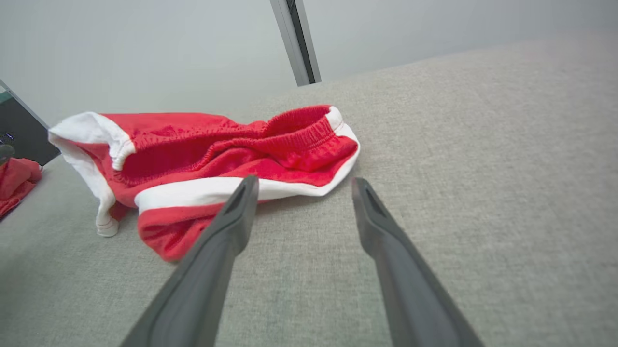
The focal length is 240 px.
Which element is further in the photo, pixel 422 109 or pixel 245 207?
pixel 422 109

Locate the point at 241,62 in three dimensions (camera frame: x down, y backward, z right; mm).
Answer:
(-298, -644, -181)

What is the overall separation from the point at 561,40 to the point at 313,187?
374 millimetres

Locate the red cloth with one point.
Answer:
(17, 180)

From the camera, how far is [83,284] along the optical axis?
0.584ft

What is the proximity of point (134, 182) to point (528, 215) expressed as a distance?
0.884ft

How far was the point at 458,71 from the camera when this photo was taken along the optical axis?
269mm

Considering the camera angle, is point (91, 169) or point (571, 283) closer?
point (571, 283)

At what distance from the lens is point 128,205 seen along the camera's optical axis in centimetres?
18.6

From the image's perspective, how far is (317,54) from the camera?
0.621 m

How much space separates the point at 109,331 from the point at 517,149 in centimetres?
29.8

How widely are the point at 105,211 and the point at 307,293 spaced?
0.187 m

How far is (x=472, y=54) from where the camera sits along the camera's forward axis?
30.4 cm

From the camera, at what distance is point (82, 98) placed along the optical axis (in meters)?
0.751

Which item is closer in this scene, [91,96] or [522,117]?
[522,117]

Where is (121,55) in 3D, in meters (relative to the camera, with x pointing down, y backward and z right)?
(-0.328, -0.652, -0.526)

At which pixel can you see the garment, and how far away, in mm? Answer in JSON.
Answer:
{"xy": [217, 158], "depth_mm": 191}

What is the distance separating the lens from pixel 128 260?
18.3cm

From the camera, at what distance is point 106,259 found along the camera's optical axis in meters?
0.190
